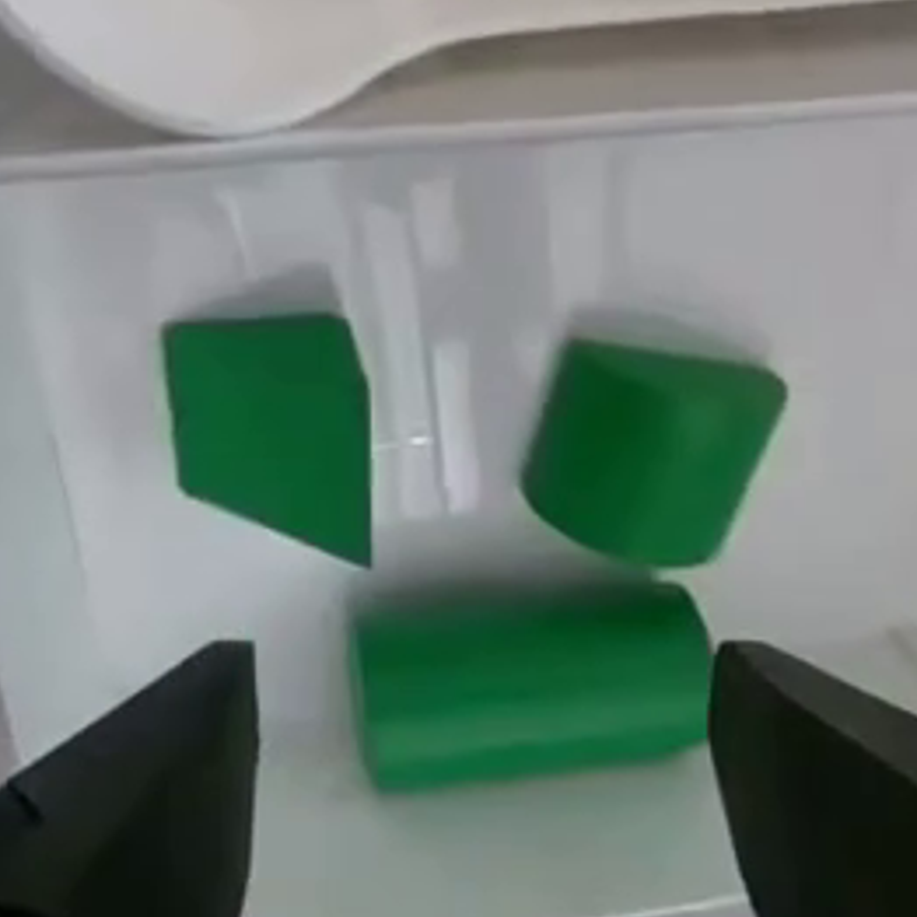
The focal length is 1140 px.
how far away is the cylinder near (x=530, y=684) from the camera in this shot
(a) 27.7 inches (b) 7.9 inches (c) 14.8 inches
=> (b) 7.9 inches
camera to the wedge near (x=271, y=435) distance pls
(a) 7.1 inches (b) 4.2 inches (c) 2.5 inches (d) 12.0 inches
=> (a) 7.1 inches
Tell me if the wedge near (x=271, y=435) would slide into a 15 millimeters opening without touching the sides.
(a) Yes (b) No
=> (b) No
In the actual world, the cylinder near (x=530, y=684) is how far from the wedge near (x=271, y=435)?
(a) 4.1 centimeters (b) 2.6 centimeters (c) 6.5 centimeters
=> (c) 6.5 centimeters
